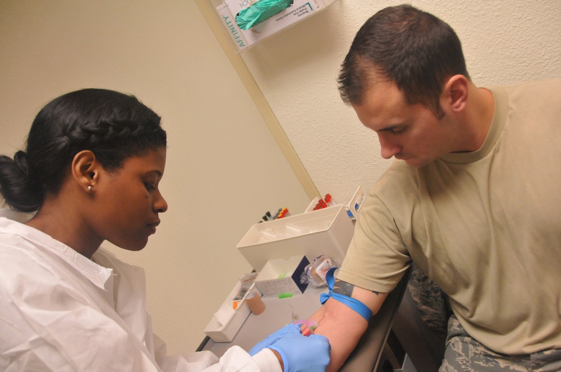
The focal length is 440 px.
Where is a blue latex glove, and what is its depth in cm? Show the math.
Pixel: (275, 338)
Edges: (249, 352), (299, 325)
Size in pixels = sqrt((299 - 249)^2 + (352 - 325)^2) = 57 px
Physical size: about 11.4 cm
Depth = focal length * physical size / size in pixels = 440 * 11.4 / 57 = 88.0 cm
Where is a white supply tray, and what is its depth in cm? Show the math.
Pixel: (299, 236)
Edges: (238, 249), (353, 226)
Size in pixels = sqrt((353 - 238)^2 + (249 - 226)^2) = 117 px
Physical size: about 32.3 cm
Depth = focal length * physical size / size in pixels = 440 * 32.3 / 117 = 121.5 cm
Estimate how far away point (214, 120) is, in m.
1.527
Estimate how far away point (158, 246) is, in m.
1.283
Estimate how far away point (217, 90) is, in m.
1.539
